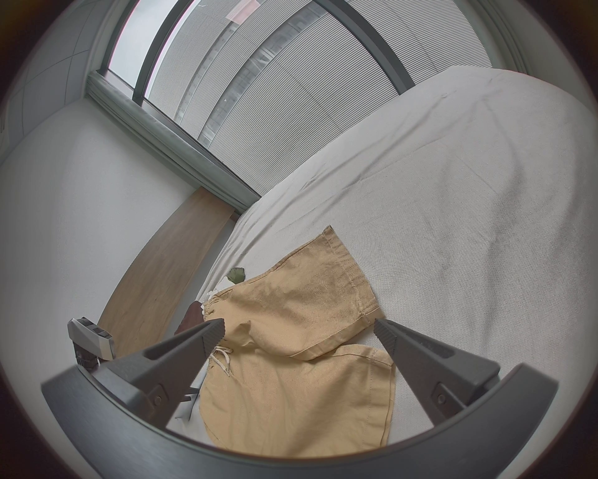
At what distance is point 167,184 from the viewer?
3.684ft

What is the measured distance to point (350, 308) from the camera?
0.624 feet

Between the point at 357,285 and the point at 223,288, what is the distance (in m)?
0.483

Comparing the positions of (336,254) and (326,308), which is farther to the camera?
(336,254)

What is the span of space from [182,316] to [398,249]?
1190 mm

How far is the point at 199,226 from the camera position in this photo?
3.767 ft

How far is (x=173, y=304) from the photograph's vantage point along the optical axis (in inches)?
31.98

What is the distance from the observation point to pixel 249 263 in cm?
59.5

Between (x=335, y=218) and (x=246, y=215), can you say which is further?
(x=246, y=215)

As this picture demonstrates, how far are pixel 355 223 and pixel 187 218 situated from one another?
1267mm

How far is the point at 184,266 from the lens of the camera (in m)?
0.960

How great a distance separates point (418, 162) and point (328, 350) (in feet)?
1.208

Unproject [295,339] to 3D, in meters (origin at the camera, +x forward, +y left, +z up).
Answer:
(0.209, 0.005, -0.142)

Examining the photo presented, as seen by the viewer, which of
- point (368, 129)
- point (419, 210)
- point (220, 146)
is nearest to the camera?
point (419, 210)

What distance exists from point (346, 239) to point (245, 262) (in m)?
0.456

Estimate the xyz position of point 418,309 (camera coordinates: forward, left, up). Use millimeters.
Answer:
(143, -131, -75)

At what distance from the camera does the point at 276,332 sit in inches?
9.40

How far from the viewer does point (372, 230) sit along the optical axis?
0.264 metres

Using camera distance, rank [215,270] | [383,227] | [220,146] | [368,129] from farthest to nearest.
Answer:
[220,146] > [215,270] > [368,129] > [383,227]

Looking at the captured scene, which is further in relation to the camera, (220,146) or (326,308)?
(220,146)

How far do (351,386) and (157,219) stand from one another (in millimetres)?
1445

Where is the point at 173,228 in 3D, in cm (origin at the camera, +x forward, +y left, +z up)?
(99.8, 90.9, 8.3)

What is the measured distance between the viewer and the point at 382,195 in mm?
291
